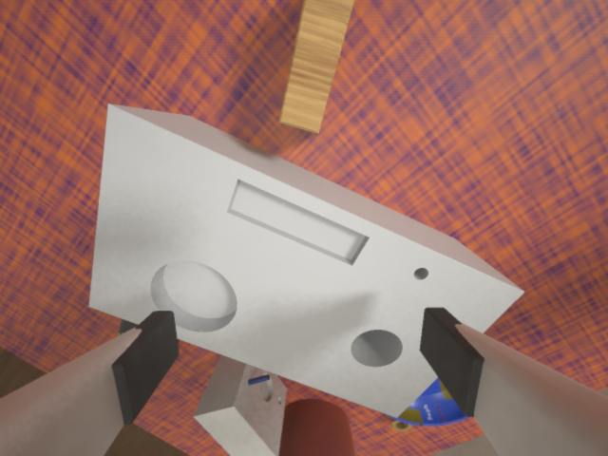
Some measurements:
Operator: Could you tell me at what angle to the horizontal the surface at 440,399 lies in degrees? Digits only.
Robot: 43
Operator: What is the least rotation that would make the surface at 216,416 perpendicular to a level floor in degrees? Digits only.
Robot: 89
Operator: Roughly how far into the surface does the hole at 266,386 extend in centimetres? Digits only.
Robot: 0.5
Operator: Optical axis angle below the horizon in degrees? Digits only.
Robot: 68
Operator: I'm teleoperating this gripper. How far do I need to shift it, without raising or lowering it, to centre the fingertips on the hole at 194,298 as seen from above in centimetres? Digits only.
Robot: 6.1
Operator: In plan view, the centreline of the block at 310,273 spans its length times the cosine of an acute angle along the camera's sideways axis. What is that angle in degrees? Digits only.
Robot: 24
